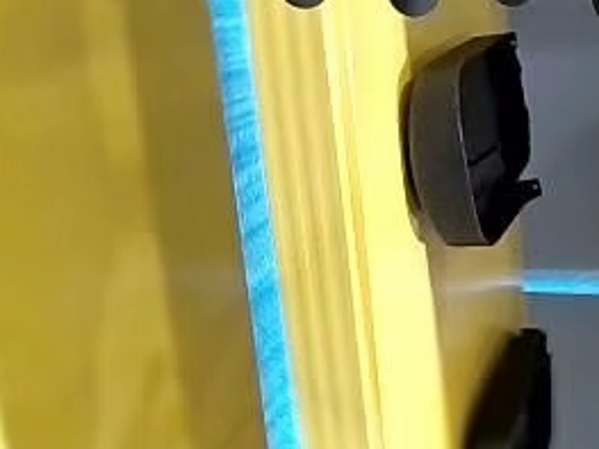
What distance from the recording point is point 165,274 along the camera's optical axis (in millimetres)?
697

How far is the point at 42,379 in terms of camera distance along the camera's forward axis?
0.594 m

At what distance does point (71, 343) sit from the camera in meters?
0.613

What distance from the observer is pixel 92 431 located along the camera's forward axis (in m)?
0.646

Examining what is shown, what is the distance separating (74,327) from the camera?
614 mm

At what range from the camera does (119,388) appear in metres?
0.666

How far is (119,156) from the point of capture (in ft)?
2.064

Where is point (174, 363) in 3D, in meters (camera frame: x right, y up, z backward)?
(-0.112, -0.128, -0.721)

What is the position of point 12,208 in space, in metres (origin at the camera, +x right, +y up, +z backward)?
(-0.194, 0.013, -0.549)

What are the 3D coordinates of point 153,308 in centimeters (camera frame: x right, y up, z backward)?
(-12.6, -7.4, -69.0)

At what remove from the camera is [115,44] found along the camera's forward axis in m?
0.606

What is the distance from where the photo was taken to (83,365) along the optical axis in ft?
2.063
